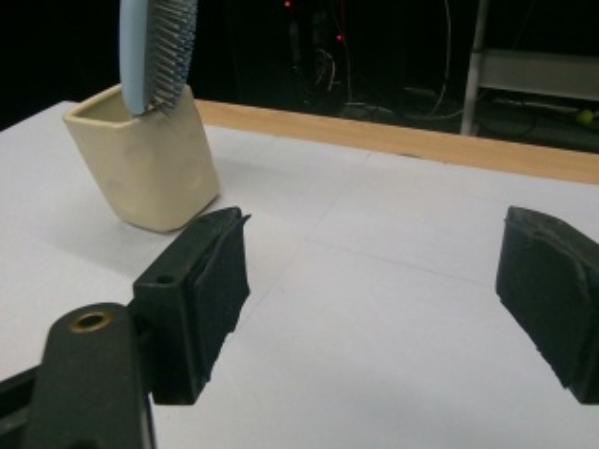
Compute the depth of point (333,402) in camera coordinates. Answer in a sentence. Judging by eye, point (333,402) is 23.5 cm from the camera.
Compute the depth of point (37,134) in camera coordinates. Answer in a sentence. Judging by eye, point (37,134) is 59.0 cm from the camera.
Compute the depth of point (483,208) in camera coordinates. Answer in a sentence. Judging by eye, point (483,208) is 34.2 cm from the camera.
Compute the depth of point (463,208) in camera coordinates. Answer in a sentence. Judging by eye, point (463,208) is 34.6 cm from the camera.
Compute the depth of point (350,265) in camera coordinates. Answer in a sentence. Judging by eye, point (350,265) is 31.6 cm from the camera.
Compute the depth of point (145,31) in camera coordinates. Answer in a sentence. Judging by eye, point (145,31) is 26.5 cm from the camera.
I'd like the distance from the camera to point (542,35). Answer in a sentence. Looking through the camera, point (542,35) is about 137.8 cm away.
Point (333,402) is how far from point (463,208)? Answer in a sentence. In the real scene, point (463,208) and point (333,402) are separated by 20.1 cm, point to point.
